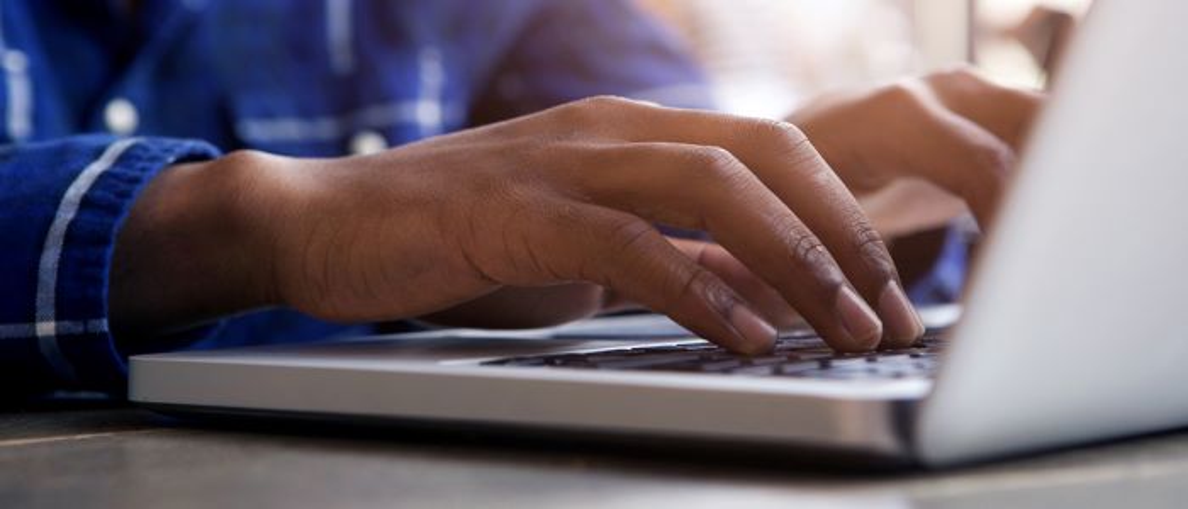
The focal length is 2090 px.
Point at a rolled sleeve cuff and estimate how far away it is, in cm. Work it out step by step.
Position in the image: (92, 257)
Endpoints: (60, 380), (133, 138)
Apparent size = √((133 − 60)² + (380 − 138)²) = 253 px
Physical size ≈ 7.5 cm
Depth = focal length × physical size ÷ apparent size = 2090 × 7.5 ÷ 253 = 62.0 cm
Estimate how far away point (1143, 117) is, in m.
0.43
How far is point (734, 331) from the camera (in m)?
0.52
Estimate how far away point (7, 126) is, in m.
0.86
